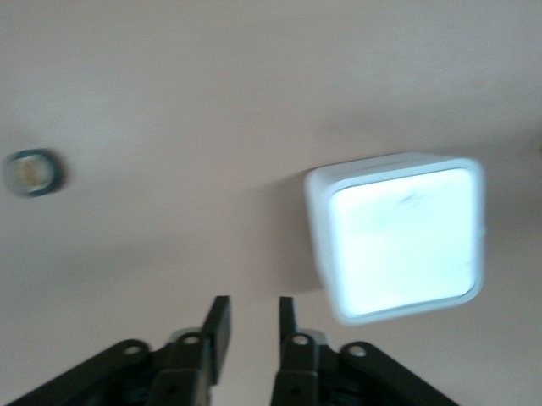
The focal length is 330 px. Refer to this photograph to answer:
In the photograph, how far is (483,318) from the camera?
18.69 inches

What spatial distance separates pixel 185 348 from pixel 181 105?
1.040 feet

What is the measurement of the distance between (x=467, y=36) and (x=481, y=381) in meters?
0.49

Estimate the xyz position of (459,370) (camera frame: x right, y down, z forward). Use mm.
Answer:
(283, 249, 495)

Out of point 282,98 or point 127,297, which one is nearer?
point 282,98

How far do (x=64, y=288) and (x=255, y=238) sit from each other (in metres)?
0.25

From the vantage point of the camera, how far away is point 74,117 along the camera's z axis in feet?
1.21

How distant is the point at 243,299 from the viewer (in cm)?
44.1

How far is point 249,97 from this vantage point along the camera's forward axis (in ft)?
1.24

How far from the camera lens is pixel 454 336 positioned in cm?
47.9

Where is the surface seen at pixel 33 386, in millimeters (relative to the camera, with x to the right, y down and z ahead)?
(-334, 251, 454)

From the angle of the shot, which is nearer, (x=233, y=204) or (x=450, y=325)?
(x=233, y=204)

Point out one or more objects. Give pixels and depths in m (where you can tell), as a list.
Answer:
- white square bin (399,236): 0.305 m
- black tape ring (32,172)

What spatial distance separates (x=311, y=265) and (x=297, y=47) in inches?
10.48

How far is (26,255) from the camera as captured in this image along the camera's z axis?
0.41 meters

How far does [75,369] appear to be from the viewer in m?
0.10

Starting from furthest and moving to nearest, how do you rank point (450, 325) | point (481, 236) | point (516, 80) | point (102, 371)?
point (450, 325) > point (481, 236) > point (516, 80) > point (102, 371)

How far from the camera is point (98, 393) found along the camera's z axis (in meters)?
0.10
